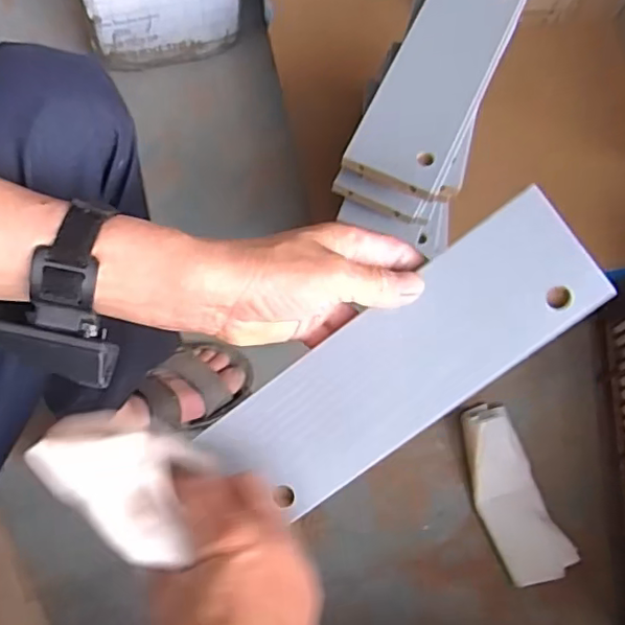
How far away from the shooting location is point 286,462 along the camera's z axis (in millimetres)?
382

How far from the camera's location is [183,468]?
36.5cm

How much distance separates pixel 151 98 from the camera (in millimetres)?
969

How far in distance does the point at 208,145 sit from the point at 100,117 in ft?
1.943

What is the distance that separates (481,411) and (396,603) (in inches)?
10.45

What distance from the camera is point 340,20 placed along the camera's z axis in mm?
862

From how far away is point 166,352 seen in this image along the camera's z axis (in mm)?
662

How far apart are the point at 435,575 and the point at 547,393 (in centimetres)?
28.3

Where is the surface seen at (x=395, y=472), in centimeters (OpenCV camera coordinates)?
(10.5, 20.7, 77.2)

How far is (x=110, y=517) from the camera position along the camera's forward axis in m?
0.308

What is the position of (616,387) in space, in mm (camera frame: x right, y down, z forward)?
(390, 100, 813)

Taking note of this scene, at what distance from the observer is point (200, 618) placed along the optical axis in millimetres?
276

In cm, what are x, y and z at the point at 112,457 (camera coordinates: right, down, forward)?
(-10.9, 7.9, 31.8)

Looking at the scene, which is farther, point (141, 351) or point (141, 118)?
point (141, 118)

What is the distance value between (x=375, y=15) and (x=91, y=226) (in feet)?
2.150

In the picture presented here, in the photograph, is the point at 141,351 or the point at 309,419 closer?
the point at 309,419

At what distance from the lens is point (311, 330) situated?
1.300 ft

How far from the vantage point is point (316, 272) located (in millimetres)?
340

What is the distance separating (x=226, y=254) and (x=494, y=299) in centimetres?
16.9

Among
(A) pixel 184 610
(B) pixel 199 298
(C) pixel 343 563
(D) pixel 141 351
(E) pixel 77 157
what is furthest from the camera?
(C) pixel 343 563

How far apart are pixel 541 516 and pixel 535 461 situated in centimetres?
7.1

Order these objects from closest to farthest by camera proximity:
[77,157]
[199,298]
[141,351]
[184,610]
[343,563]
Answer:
[184,610], [199,298], [77,157], [141,351], [343,563]

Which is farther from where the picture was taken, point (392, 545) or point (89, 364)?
point (392, 545)
